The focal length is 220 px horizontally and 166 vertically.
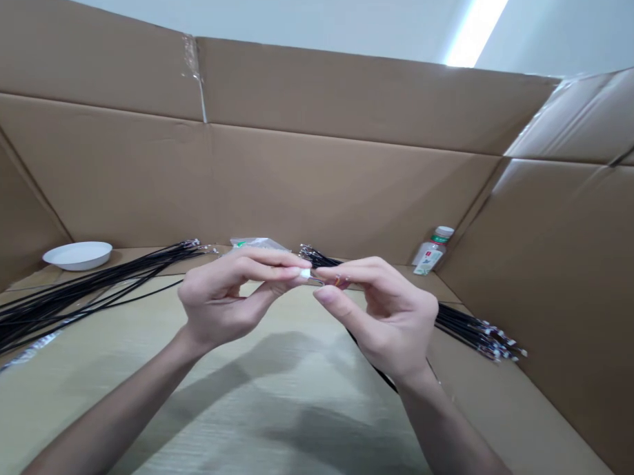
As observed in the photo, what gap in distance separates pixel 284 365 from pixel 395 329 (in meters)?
0.30

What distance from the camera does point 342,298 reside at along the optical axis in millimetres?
148

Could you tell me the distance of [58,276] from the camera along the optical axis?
45.6cm

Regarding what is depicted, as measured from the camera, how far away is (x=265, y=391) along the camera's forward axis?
1.020 ft

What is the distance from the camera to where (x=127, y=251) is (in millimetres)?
595

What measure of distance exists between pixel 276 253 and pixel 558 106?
69.2cm

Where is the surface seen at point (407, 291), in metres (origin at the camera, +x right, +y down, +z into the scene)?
(0.063, 0.051, 0.154)

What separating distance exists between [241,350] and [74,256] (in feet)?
1.56

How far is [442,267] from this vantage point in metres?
0.70

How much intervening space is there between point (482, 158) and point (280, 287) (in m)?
0.66

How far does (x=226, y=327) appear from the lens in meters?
0.15

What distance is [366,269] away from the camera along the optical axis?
0.16 metres

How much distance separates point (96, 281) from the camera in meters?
0.46

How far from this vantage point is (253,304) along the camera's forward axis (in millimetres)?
153

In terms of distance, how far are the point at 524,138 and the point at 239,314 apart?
28.56 inches

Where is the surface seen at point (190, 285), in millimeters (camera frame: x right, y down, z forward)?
(-83, 42, 136)

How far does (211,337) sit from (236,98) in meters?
0.64

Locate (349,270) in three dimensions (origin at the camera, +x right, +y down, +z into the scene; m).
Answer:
(0.024, 0.032, 0.160)
